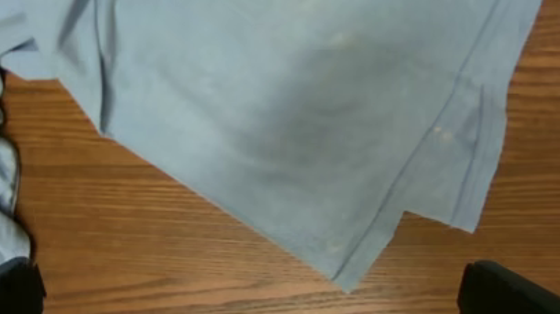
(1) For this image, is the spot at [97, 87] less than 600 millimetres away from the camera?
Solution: Yes.
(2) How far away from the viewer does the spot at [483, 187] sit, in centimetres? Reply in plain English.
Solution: From where the picture was taken, the spot at [483, 187] is about 30.4 centimetres away.
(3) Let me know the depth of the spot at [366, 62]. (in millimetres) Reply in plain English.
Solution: From the viewpoint of this photo, the spot at [366, 62] is 293 millimetres away.
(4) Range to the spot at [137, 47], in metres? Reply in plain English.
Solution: Relative to the camera, the spot at [137, 47] sits at a depth of 0.292 metres.
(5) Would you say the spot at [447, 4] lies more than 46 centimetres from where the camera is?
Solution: No.
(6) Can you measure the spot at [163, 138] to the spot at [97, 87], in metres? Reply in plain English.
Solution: Straight-line distance, the spot at [163, 138] to the spot at [97, 87]: 0.058 metres.
